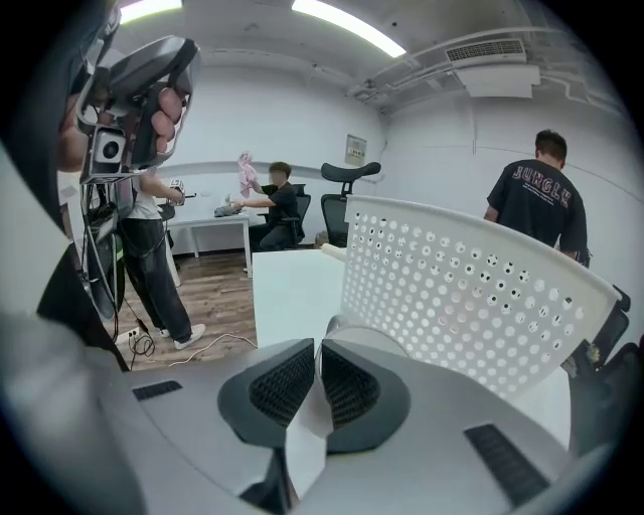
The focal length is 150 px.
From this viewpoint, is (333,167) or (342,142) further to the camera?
(342,142)

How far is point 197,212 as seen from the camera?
1.830m

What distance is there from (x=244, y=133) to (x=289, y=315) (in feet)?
8.768

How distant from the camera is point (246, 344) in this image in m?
1.013

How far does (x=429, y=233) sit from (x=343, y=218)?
0.938 meters

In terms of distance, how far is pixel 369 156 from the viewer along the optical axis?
263.7cm

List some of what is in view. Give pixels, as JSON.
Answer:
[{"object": "cup", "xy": [372, 337]}]

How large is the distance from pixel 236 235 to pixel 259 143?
1.539 metres

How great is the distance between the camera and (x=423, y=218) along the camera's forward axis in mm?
134

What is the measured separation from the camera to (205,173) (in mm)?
1768

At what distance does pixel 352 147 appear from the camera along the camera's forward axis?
242.7 cm

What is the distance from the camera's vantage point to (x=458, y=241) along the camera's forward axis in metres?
0.108

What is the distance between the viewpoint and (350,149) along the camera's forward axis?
2436mm

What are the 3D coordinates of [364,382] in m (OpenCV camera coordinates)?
(0.022, 0.058, 0.061)

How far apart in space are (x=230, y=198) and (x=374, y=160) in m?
2.848

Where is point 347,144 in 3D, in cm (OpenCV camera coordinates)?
(52.8, -219.4, 236.9)

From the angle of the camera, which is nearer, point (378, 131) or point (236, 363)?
point (236, 363)

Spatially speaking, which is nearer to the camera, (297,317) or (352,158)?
(297,317)
